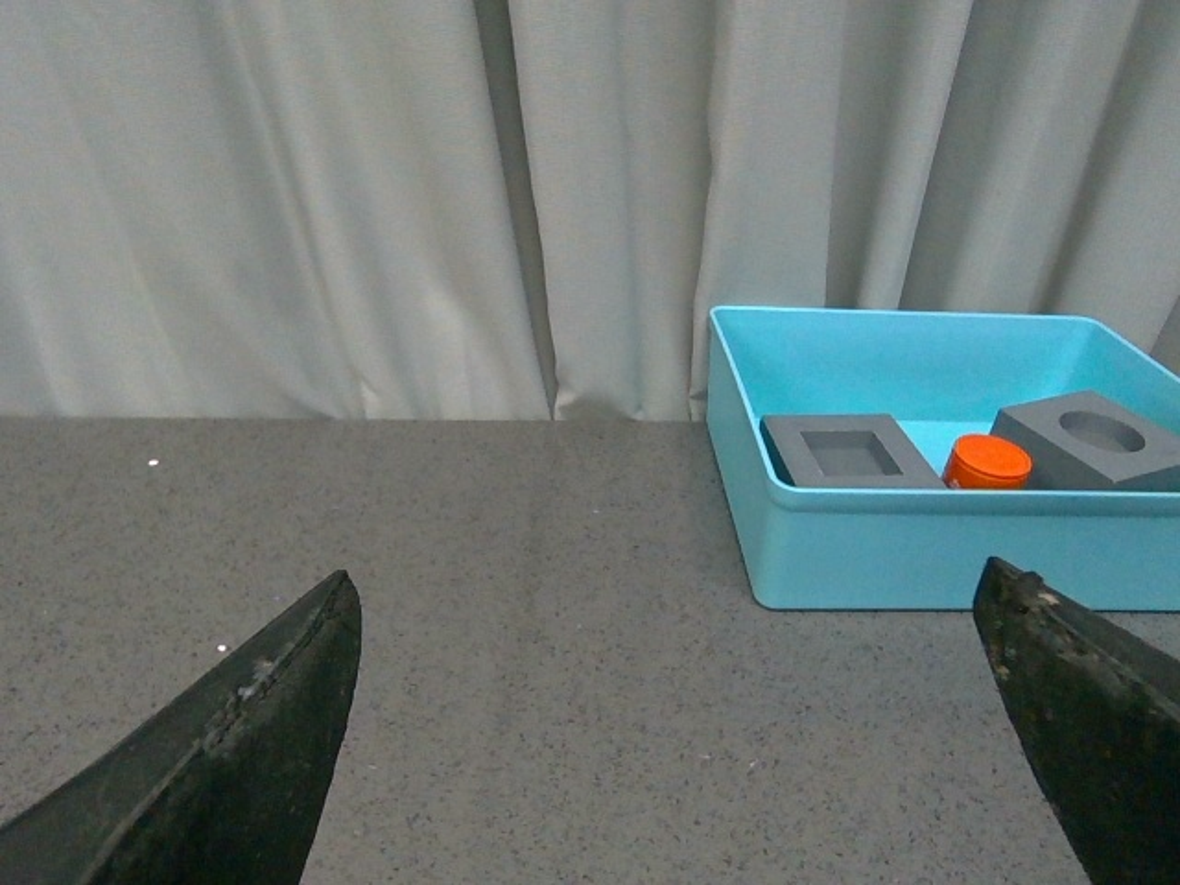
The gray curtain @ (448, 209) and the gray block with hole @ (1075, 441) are 17.9 inches apart.
